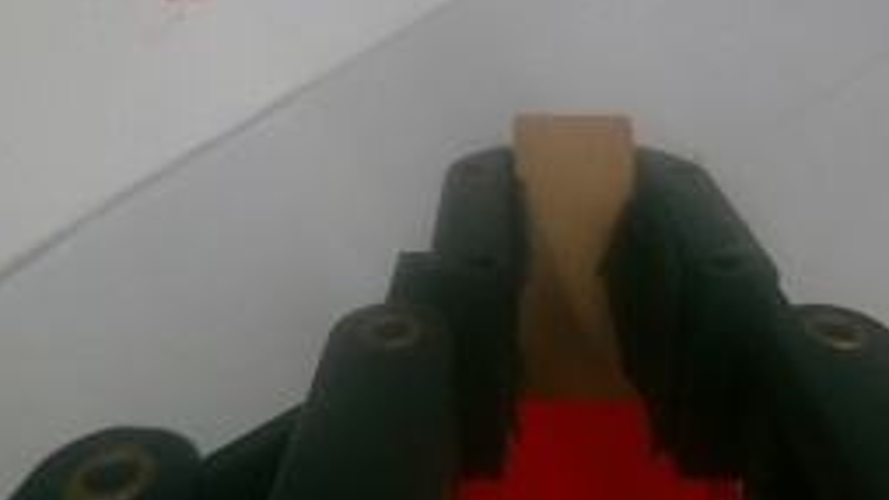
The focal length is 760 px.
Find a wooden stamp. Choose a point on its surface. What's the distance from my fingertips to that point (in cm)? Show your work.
Where the fingertips would meet: at (569, 236), depth ~ 11.2 cm
Wooden stamp: at (568, 246), depth ~ 9.7 cm
Forward = object depth - fingertip depth = 9.7 - 11.2 = -1.5 cm
Right of the fingertips ~ -0.1 cm
Down from the fingertips ~ 0.0 cm
Straight-line distance = sqrt(forward**2 + right**2 + down**2) = sqrt((-1.5)**2 + (-0.1)**2 + 0.0**2) = 1.5 cm
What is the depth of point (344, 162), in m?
0.186
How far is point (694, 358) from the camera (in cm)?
7.7
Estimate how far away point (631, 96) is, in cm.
20.6
